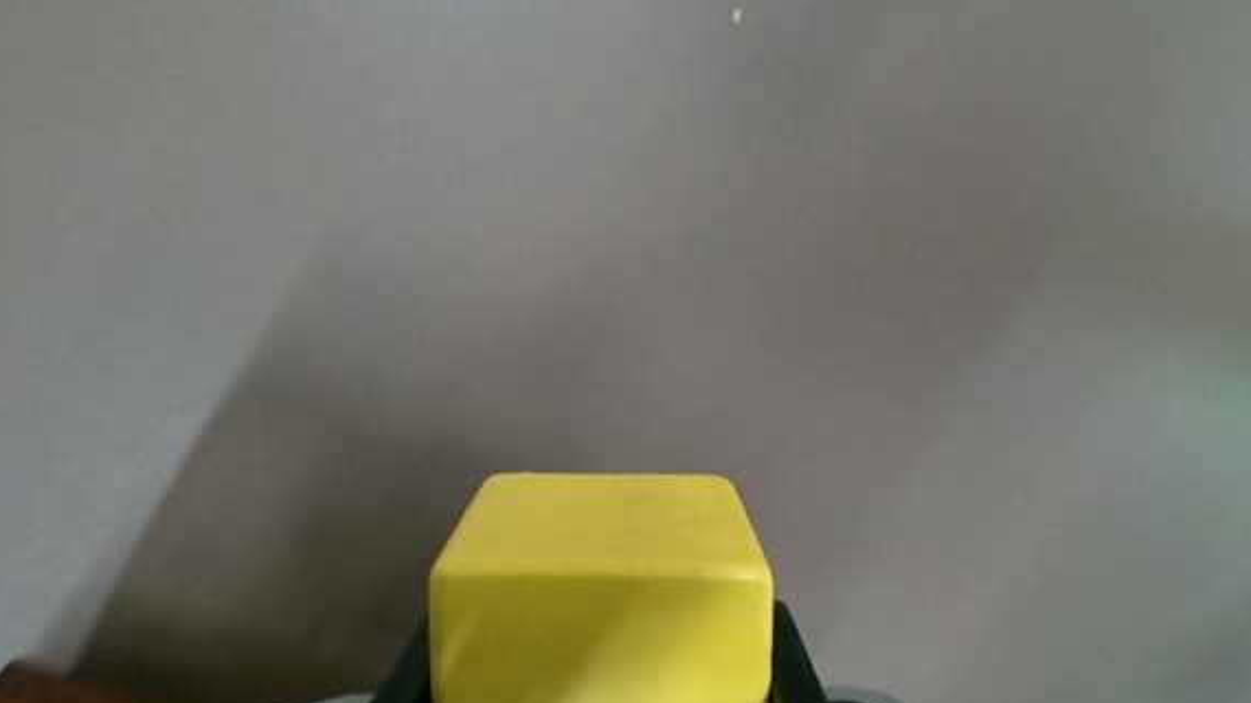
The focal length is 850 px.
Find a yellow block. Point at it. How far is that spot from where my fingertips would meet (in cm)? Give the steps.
Where the fingertips would meet: at (608, 642), depth ≈ 16.4 cm
Yellow block: at (598, 603), depth ≈ 12.4 cm
Ahead = object depth − fingertip depth = 12.4 − 16.4 = -4.0 cm
Right of the fingertips ≈ 0.1 cm
Down from the fingertips ≈ -2.0 cm
Straight-line distance = √(ahead² + right² + down²) = √((-4.0)² + 0.1² + (-2.0)²) = 4.5 cm
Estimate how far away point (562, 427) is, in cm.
42.4
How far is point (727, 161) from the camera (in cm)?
41.0
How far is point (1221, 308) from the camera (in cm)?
50.1
